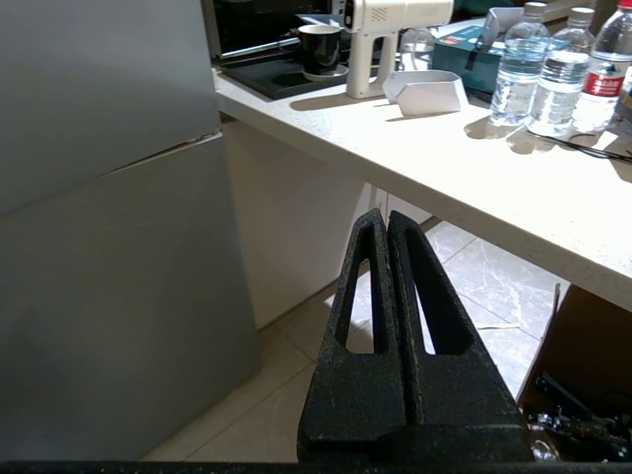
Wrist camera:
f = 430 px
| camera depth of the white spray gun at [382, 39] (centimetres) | 81.8 |
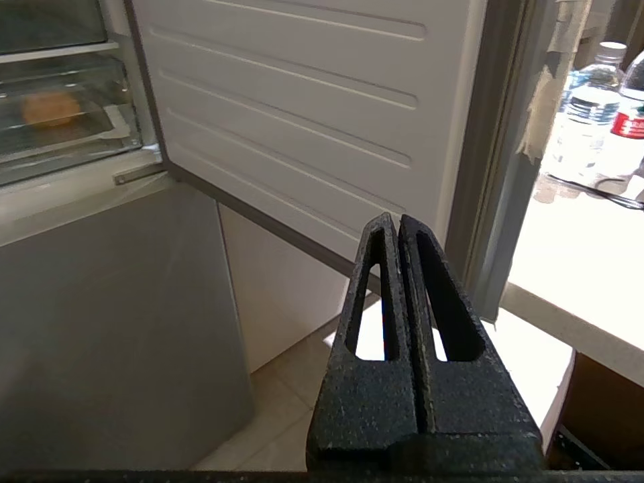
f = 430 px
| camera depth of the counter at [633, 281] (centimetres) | 44.4 |
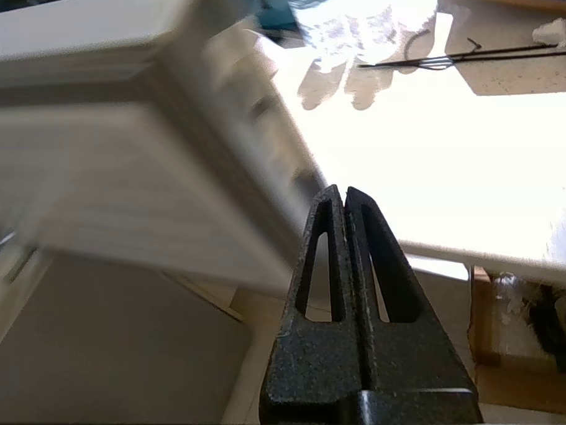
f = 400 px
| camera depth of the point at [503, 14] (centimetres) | 54.6 |
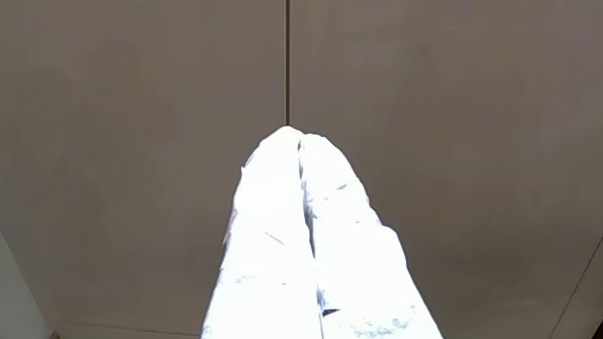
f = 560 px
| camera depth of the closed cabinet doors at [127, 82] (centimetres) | 73.6 |
